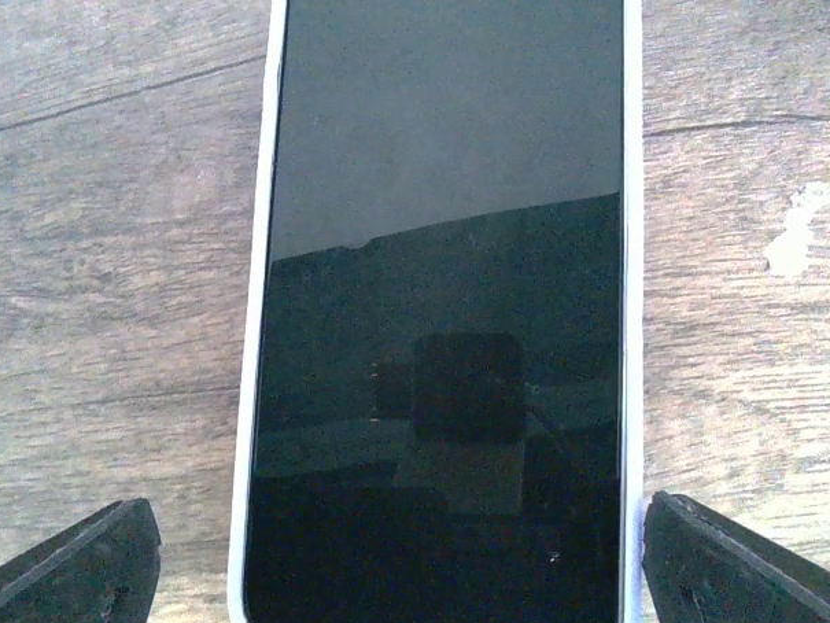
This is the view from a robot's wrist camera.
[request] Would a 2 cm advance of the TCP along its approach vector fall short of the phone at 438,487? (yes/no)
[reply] No.
